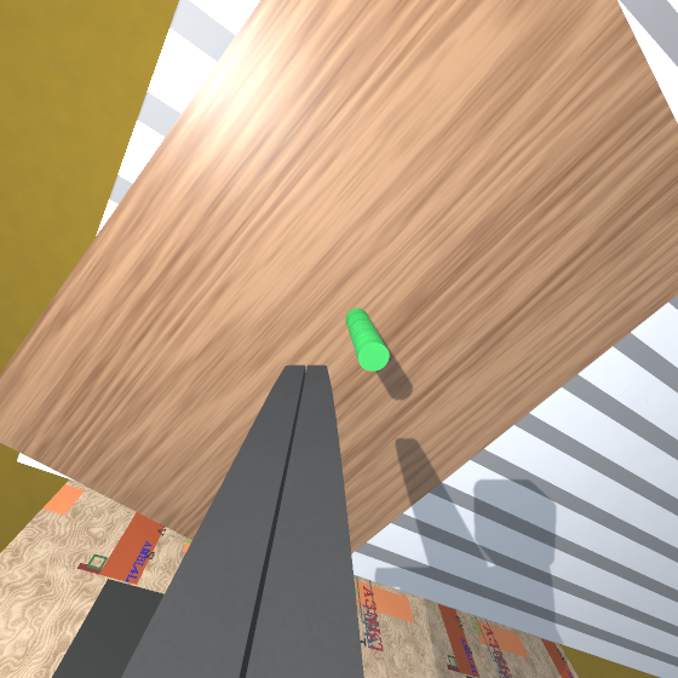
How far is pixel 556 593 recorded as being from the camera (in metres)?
0.438

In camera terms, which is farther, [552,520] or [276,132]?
[552,520]

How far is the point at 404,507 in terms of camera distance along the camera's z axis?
356 mm

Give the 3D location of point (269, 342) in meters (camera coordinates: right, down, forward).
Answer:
(-0.060, 0.003, 0.274)

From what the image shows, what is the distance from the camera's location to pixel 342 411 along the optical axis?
0.304 meters

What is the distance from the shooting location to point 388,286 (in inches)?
10.41

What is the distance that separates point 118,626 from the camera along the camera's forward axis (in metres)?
0.410

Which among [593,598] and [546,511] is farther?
[593,598]

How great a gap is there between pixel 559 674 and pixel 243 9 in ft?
4.128

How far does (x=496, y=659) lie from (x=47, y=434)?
3.068 ft

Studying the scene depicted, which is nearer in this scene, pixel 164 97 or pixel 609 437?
pixel 164 97

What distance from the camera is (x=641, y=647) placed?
506 mm

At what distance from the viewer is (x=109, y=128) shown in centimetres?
97.6

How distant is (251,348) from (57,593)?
447 millimetres

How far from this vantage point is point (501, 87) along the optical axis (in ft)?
0.724

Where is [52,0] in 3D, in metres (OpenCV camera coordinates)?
(-0.783, -0.925, 0.865)

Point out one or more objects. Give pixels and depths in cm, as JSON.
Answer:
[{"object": "cylinder", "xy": [366, 340], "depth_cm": 19.9}]

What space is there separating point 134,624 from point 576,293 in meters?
0.654
